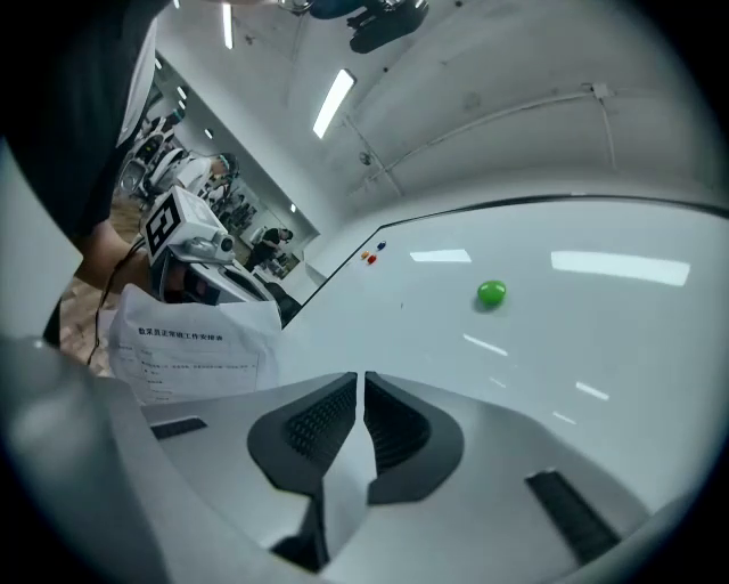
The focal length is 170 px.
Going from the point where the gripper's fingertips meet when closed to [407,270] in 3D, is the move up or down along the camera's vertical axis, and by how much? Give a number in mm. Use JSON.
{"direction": "up", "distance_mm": 91}

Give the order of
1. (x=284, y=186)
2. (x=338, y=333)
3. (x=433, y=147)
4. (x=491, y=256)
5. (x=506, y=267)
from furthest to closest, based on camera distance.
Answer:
(x=284, y=186), (x=433, y=147), (x=338, y=333), (x=491, y=256), (x=506, y=267)

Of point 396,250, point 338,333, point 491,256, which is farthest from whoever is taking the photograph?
point 396,250

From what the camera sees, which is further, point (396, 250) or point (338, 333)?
point (396, 250)

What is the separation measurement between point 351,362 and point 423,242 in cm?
29.8

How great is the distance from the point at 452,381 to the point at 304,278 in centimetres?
335.0

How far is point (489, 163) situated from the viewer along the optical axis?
113.6cm

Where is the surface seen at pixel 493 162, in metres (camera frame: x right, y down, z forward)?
(1.129, -1.122, 1.093)

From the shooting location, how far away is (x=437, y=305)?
8.39 inches

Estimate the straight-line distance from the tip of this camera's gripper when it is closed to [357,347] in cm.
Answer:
15.6

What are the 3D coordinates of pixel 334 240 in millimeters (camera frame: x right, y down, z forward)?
(-616, -1009, 3350)

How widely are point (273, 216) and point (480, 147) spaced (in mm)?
4130

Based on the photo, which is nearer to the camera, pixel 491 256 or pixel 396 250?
pixel 491 256

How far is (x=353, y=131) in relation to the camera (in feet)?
6.495

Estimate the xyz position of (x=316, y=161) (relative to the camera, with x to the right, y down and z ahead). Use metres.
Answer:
(-1.028, -2.710, 3.059)

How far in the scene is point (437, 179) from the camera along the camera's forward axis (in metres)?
1.713

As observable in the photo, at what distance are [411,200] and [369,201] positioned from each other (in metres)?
1.134

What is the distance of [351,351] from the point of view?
25.9 centimetres

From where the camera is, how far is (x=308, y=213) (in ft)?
10.945

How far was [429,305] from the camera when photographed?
224mm

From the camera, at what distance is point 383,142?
1836 mm

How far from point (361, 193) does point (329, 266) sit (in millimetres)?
1749

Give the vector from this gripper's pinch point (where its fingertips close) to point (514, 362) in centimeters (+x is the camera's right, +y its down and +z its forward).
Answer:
(12.8, 0.5, 0.2)

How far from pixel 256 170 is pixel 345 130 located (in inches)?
107.90

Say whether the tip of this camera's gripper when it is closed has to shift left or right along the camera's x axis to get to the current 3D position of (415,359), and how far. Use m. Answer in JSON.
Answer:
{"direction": "right", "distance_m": 0.062}

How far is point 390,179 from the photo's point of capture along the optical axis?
2.208 metres
